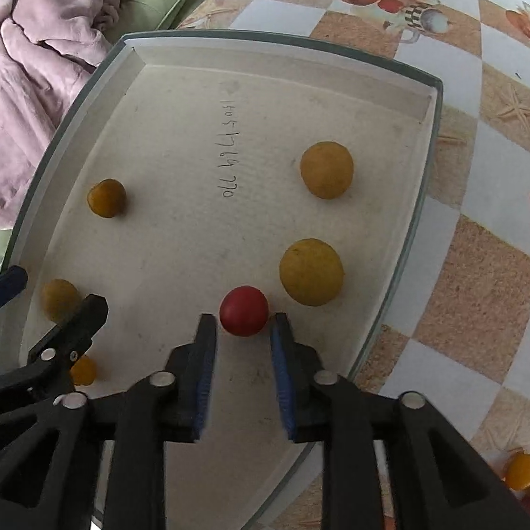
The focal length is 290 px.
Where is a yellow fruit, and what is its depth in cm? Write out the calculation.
Position in the image: (310, 267)
Endpoints: (295, 242), (328, 302)
Span in pixels = √((328 − 295)² + (302 − 242)²) = 68 px
True span ≈ 2.7 cm
Distance = focal length × true span / span in pixels = 290 × 2.7 / 68 = 11.5 cm
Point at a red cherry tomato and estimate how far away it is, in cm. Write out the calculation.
Position in the image: (244, 310)
Endpoints: (244, 285), (244, 336)
Span in pixels = 336 − 285 = 51 px
True span ≈ 2.1 cm
Distance = focal length × true span / span in pixels = 290 × 2.1 / 51 = 11.9 cm
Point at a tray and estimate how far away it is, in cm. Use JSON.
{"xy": [197, 232], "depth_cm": 14.6}
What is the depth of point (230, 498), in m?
0.116
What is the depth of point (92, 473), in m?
0.047
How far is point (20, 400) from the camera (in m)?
0.076
